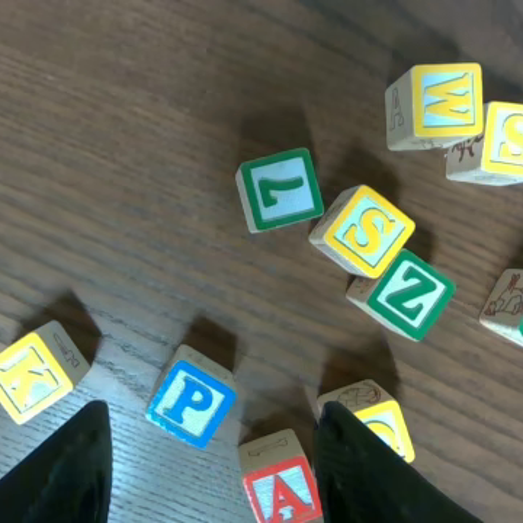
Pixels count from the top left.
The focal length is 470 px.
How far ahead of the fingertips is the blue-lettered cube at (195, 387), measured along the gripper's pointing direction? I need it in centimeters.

I'd say 8.6 centimeters.

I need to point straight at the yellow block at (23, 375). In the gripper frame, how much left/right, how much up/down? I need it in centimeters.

The in-plane displacement from the gripper axis to the yellow block at (23, 375) amounts to 7.8 centimeters to the left and 5.9 centimeters down.

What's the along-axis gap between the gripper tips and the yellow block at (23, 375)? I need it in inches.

3.4 inches.

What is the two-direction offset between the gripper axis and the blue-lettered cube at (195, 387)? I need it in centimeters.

Shift 0.6 centimeters to the left and 6.4 centimeters down.

